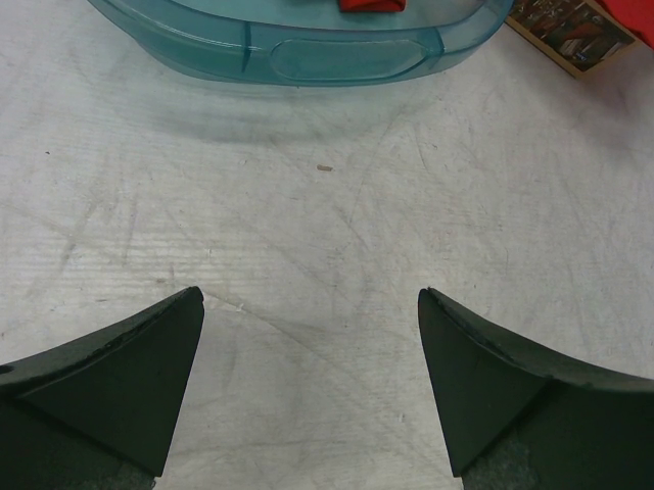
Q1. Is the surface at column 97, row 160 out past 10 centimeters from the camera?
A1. yep

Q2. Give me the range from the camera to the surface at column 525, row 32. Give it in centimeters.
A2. 33.9 centimeters

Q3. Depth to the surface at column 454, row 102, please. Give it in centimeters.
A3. 31.2 centimeters

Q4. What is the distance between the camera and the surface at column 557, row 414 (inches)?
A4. 2.4 inches

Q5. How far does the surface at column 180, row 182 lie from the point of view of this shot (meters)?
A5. 0.233 meters

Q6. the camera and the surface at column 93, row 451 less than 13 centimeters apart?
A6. yep

